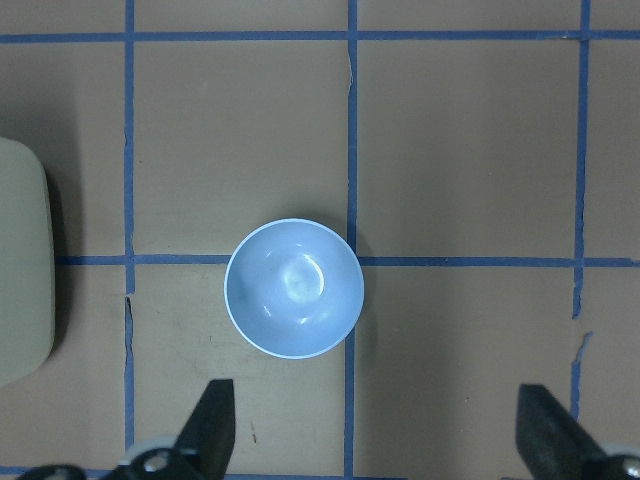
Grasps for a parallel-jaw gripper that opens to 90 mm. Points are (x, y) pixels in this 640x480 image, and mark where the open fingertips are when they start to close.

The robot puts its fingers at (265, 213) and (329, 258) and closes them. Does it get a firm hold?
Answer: No

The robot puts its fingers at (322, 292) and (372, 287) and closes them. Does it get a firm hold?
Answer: Yes

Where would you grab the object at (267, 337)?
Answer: [[235, 238], [279, 272]]

